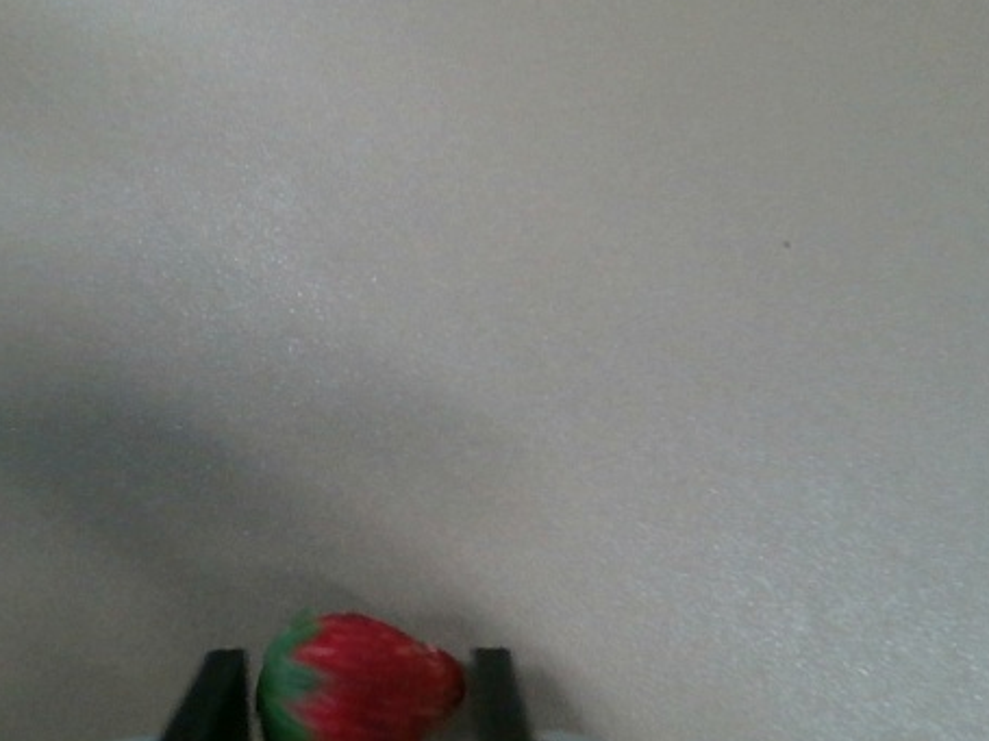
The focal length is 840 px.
How far off is the strawberry at pixel (353, 692) from the hand's fingertips? Roughly is fine.
0.03 m
